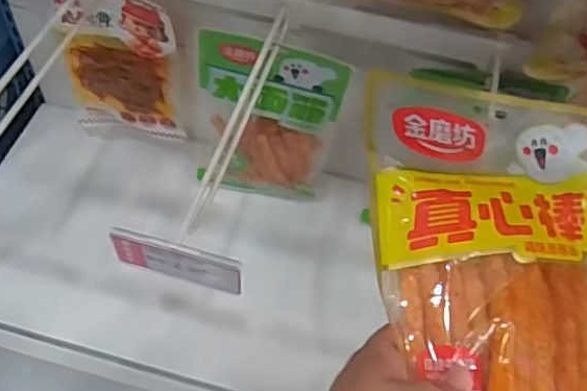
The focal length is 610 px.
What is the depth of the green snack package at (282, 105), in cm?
73.1
